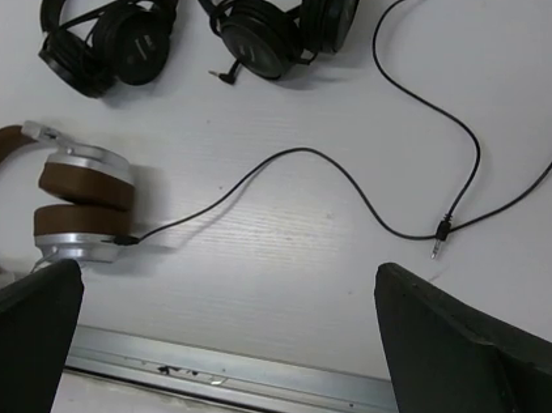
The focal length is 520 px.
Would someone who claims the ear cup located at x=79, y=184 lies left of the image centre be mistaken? no
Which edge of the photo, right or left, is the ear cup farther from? right
